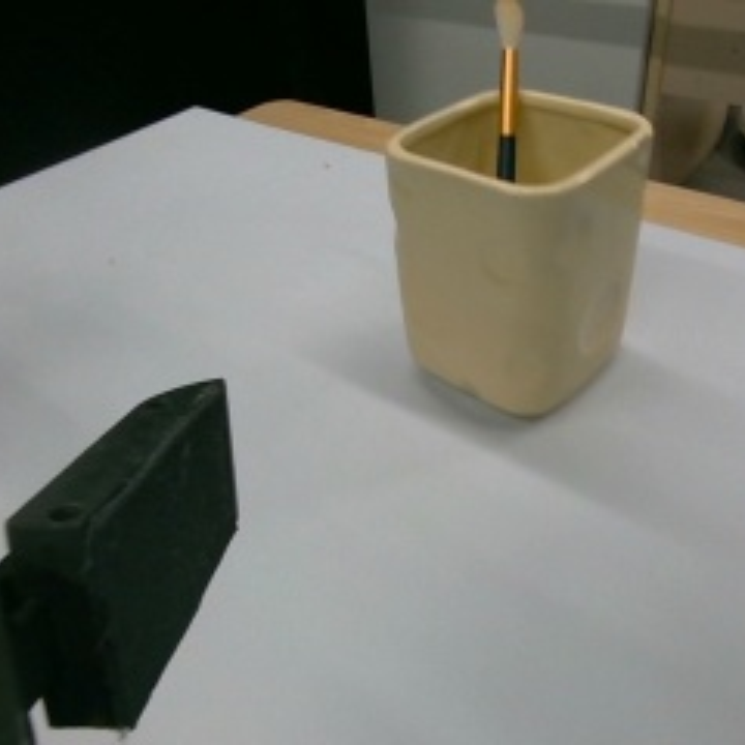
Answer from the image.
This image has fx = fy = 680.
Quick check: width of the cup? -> 0.093 meters
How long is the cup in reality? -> 0.133 meters
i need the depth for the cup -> 0.229 meters
